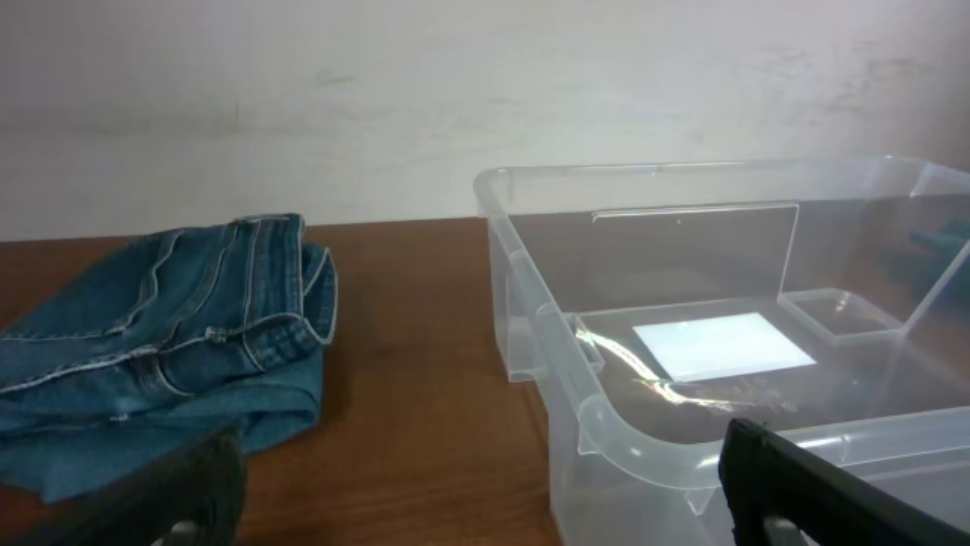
Which way across the photo must the jeans located at 170,349 be dragged so that it reaches the container located at 722,290? Answer right or left.
Answer:
right
hey, quick one: if someone slid the container located at 722,290 over to the jeans located at 170,349, would it be getting closer to the camera or farther from it?
Answer:
closer
